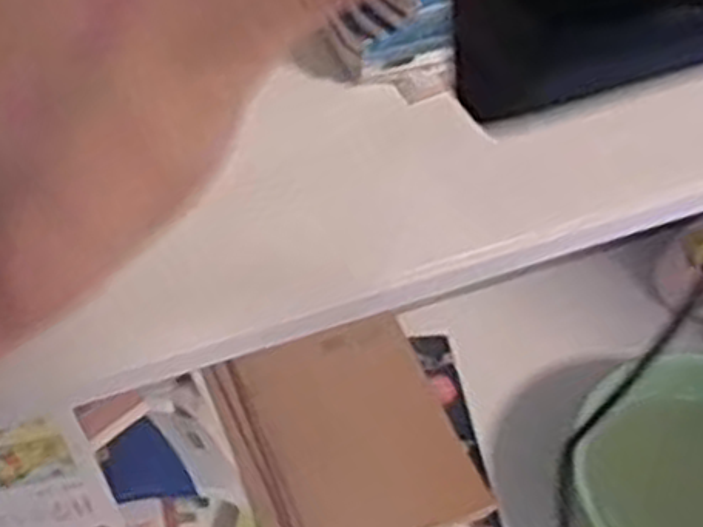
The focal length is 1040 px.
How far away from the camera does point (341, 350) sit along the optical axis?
3.544 ft

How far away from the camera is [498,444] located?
3.728 ft

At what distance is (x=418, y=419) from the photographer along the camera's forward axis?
3.564 ft

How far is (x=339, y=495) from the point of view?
105.9cm

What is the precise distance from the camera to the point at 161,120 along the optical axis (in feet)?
0.505

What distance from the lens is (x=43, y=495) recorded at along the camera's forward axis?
803 millimetres

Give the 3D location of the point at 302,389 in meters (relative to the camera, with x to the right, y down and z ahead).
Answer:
(-0.055, 0.129, 1.071)

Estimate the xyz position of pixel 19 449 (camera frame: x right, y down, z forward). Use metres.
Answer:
(-0.277, 0.156, 0.826)

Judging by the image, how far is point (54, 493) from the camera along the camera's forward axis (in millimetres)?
806

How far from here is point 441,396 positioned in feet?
3.761

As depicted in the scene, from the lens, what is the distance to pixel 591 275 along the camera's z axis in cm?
127.8

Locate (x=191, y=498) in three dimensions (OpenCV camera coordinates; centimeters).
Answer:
(-15.7, 23.1, 100.0)
